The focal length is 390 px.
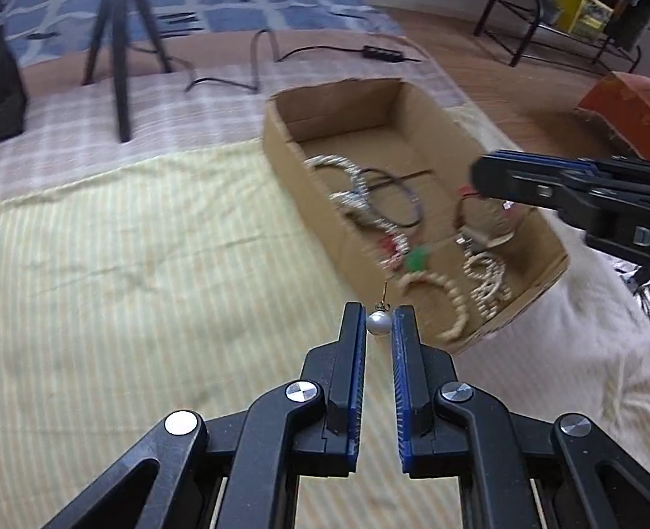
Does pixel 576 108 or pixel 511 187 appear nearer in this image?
pixel 511 187

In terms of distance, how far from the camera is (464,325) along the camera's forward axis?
291mm

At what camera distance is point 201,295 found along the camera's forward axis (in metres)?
0.270

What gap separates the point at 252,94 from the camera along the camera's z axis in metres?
0.412

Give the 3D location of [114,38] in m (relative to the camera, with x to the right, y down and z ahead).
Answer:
(-0.214, -0.206, 0.288)

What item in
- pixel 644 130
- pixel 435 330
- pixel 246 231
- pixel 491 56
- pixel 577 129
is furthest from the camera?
pixel 491 56

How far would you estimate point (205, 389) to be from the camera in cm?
23.5

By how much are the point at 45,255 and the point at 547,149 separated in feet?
4.544

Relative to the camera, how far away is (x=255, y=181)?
337 mm

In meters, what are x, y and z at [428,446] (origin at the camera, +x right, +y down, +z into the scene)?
(0.019, 0.036, 0.068)

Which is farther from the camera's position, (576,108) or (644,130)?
(576,108)

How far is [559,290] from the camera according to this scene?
340 millimetres

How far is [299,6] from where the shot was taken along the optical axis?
63.9 cm

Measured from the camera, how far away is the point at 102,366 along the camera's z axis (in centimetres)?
22.4

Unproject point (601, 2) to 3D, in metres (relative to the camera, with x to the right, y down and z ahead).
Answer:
(1.504, -1.429, 1.364)

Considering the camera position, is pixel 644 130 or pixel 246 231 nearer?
pixel 246 231

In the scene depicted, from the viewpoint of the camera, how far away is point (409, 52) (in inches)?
22.56

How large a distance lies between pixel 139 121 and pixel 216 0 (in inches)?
16.98

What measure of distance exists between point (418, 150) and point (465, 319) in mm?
199

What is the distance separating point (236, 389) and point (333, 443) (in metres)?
0.185

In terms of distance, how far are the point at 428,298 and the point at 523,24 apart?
7.889 ft

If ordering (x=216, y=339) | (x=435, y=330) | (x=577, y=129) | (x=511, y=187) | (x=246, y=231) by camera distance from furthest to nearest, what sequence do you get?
(x=577, y=129), (x=246, y=231), (x=435, y=330), (x=216, y=339), (x=511, y=187)

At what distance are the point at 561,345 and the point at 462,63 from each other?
4.802ft
